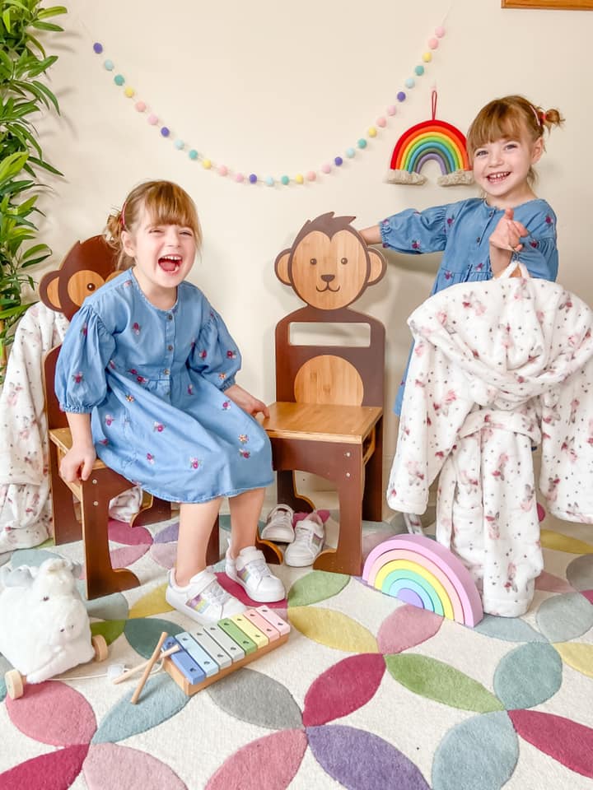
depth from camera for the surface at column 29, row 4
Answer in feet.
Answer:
6 ft
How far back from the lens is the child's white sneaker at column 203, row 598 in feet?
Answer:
5 ft
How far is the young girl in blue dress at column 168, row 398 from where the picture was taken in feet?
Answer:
6 ft
